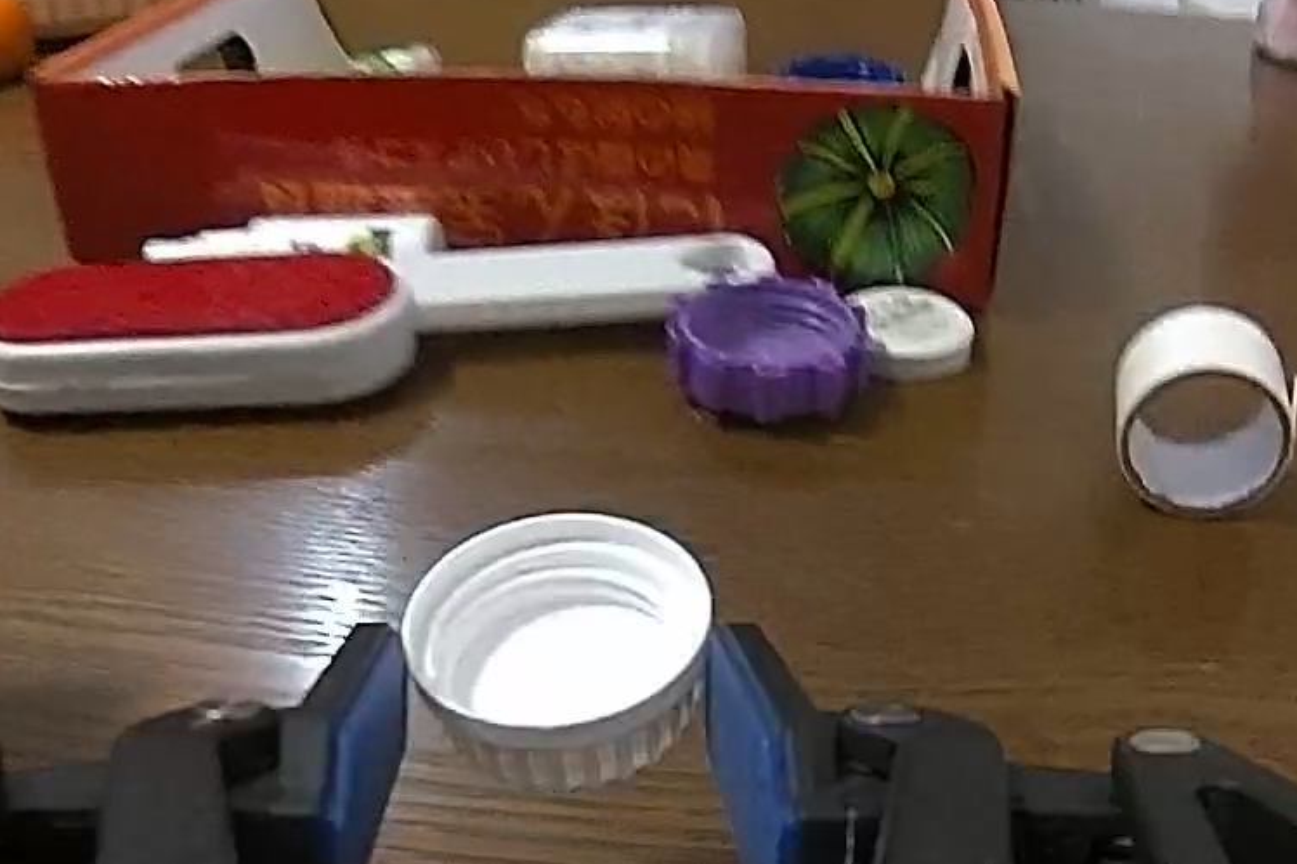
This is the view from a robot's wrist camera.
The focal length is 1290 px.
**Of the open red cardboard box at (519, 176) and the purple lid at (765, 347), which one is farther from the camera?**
the open red cardboard box

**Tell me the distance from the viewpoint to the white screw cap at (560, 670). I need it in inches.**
5.6 in.

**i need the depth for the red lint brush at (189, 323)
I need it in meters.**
Maybe 0.336 m.

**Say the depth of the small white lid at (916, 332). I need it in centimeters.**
I'd say 35.1 cm.

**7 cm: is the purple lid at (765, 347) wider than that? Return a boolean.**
False

